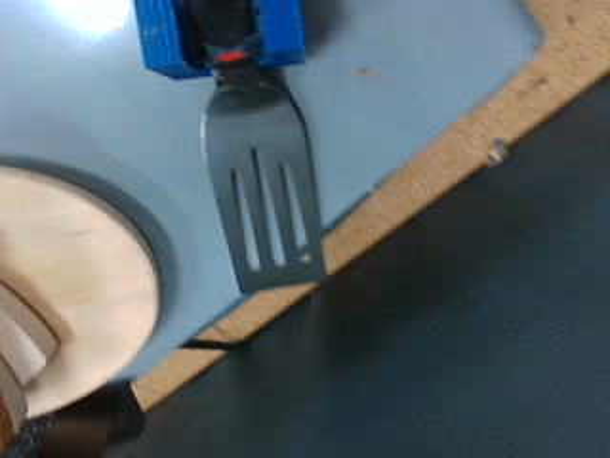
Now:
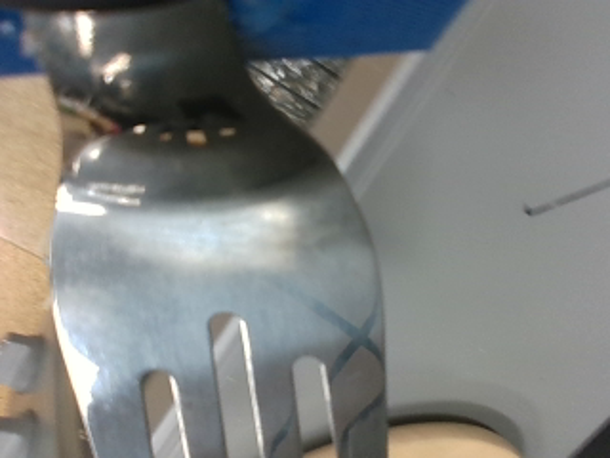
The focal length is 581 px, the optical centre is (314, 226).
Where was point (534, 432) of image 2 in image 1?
[188, 253]
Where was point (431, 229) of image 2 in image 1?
out of view
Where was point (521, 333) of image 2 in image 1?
[169, 117]
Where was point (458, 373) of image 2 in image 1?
[102, 143]
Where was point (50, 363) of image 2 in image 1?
out of view
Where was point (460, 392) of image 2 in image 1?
[104, 169]
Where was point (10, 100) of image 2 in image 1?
out of view
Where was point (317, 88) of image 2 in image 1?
out of view
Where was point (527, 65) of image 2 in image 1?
out of view
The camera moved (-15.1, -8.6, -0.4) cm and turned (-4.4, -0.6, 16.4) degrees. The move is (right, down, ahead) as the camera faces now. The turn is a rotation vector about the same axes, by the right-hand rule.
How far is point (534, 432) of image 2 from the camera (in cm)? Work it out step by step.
In image 1: (188, 253)
Lens distortion: small
Without the rotation = (188, 253) rotated by (4.4, 0.6, -16.4) degrees = (201, 242)
Parallax in x = 201 - 534 = -333 px
Pixels from centre = 201 - 314 = -113 px
Depth = (focal length · move right - pixels from centre · move ahead) / parallax = (581 · (-15.1) - (-113) · (-0.4)) / (-333) = (-8773.1 - 45.2) / (-333) = -8818.3 / (-333) = 26.5 cm
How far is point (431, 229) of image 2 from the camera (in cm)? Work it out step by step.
In image 1: out of view, so can't triangulate
Estimated depth ≈ 20.4 cm
